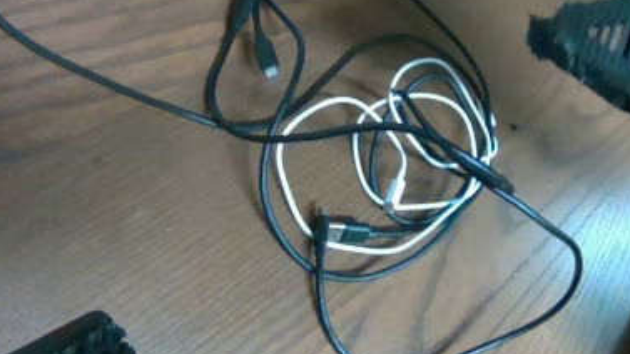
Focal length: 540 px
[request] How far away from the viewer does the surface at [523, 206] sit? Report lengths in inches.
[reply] 17.0
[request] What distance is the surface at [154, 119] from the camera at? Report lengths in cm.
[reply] 32.3
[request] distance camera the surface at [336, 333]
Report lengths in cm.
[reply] 33.2
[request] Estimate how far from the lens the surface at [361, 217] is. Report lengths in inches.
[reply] 14.4
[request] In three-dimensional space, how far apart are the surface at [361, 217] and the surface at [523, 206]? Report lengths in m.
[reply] 0.156
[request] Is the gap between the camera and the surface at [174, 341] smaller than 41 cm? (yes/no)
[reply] yes
